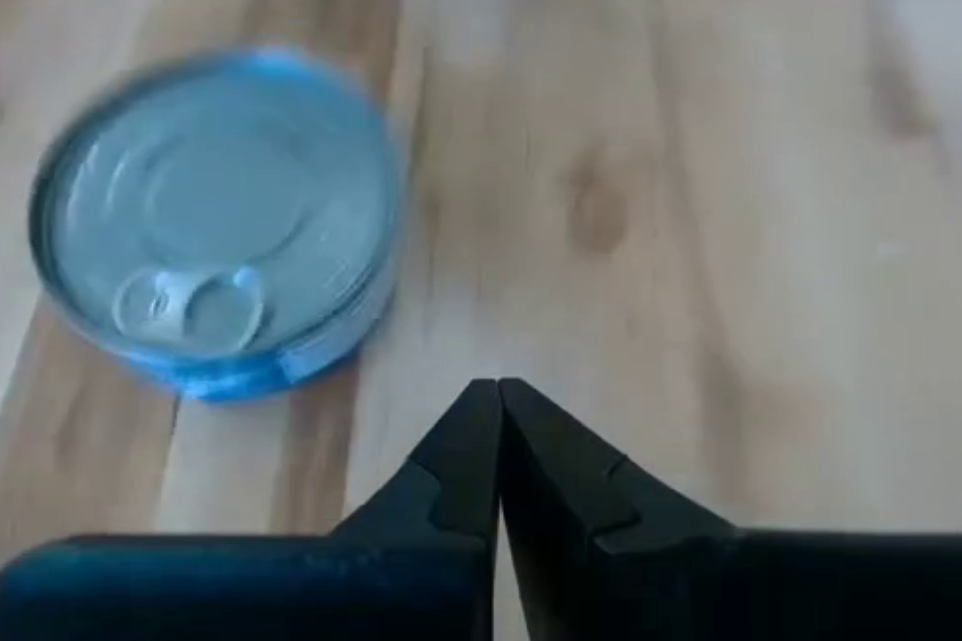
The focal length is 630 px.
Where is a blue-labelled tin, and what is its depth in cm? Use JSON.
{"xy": [218, 195], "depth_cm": 14.8}
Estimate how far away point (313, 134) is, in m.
0.154
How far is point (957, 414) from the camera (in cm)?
16.2
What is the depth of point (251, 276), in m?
0.142
